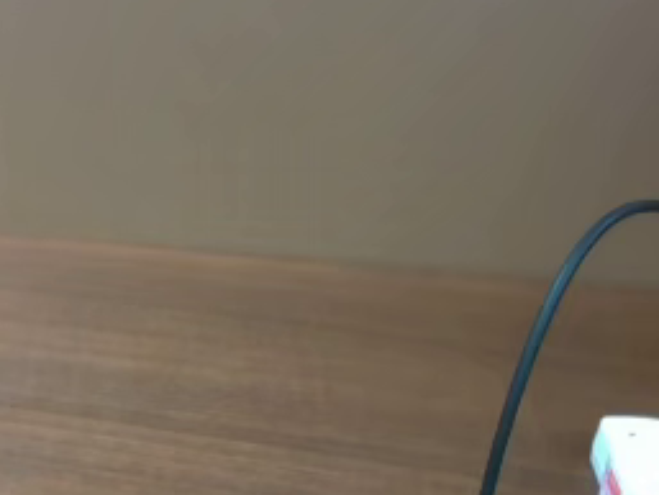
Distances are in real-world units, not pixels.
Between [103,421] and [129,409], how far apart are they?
1.9 centimetres

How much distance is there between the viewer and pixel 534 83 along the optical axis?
584 mm

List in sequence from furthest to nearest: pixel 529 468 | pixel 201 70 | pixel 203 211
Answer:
pixel 203 211 > pixel 201 70 > pixel 529 468

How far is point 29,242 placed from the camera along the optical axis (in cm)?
62.3

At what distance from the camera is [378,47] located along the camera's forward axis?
575 millimetres

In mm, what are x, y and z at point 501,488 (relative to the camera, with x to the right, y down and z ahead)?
(79, 115, 414)

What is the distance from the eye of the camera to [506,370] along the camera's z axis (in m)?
0.513

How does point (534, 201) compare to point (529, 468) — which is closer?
point (529, 468)

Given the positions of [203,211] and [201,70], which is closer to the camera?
[201,70]

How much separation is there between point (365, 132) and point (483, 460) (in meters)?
0.256

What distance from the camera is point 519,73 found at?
0.581 metres

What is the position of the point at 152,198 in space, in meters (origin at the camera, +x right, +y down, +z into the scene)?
(-0.135, -0.037, 0.624)

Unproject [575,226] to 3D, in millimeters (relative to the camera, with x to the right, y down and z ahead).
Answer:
(167, -14, 624)

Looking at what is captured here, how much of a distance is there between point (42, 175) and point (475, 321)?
0.334 m

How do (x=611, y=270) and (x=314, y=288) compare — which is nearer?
(x=314, y=288)

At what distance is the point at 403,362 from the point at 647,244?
8.79 inches

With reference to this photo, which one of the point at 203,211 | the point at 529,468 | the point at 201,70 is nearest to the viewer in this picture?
the point at 529,468

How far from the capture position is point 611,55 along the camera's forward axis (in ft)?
1.888

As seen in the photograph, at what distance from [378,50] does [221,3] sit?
10.9 cm

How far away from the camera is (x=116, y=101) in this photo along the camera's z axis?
1.946ft

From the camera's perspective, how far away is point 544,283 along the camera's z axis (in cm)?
63.3

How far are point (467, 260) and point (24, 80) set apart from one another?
13.84 inches

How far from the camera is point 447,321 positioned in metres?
0.565
